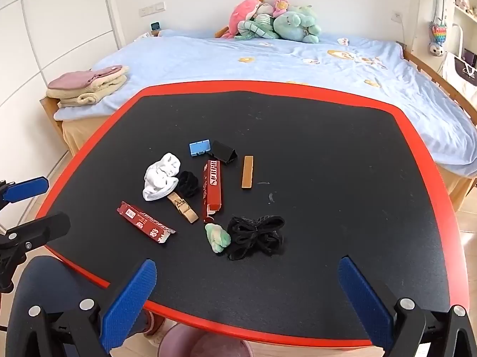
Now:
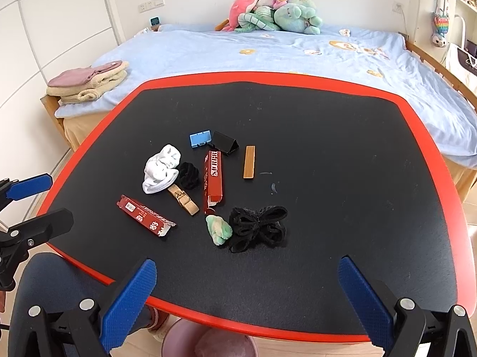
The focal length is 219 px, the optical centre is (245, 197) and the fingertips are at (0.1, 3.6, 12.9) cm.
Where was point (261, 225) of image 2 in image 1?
[259, 234]
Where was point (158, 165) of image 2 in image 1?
[158, 173]
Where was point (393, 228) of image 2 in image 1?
[388, 236]
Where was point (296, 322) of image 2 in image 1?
[294, 327]
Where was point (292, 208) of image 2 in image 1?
[290, 217]
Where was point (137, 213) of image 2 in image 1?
[138, 219]
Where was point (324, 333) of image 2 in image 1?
[321, 337]
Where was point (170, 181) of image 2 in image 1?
[170, 189]
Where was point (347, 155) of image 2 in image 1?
[343, 166]
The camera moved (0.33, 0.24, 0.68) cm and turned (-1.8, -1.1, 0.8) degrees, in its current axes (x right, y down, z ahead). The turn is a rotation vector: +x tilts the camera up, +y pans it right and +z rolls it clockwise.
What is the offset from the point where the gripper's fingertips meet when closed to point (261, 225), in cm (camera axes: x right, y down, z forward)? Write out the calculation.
Match in image 1: (259, 234)
Lens distortion: small
With the camera's turn undone = (259, 234) rotated by (1.8, 1.1, -0.8) degrees = (264, 227)
Disparity in x = 264 − 261 = 3 px, too small to triangulate
Depth ≈ 20.2 cm
Right of the camera = (x − centre x) × depth ÷ focal length = (261 − 245) × 20.2 ÷ 219 = 1.5 cm
Down from the camera = (y − centre y) × depth ÷ focal length = (225 − 197) × 20.2 ÷ 219 = 2.6 cm
Offset = (right, down, depth) − fingertips = (1.5, 2.6, 20.2) − (0.1, 3.6, 12.9) = (1.4, -1.0, 7.3) cm
Would closing now pinch that exact spot? no
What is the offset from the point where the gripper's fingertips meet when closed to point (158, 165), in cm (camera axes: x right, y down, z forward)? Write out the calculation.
Match in image 1: (158, 173)
Lens distortion: small
With the camera's turn undone = (158, 173) rotated by (1.8, 1.1, -0.8) degrees = (162, 167)
Disparity in x = 162 − 158 = 4 px, too small to triangulate
Depth ≈ 26.1 cm
Right of the camera ≈ -11.2 cm
Down from the camera ≈ -4.1 cm
Offset = (right, down, depth) − fingertips = (-11.2, -4.1, 26.1) − (0.1, 3.6, 12.9) = (-11.3, -7.7, 13.2) cm
Would closing now pinch that exact spot? no
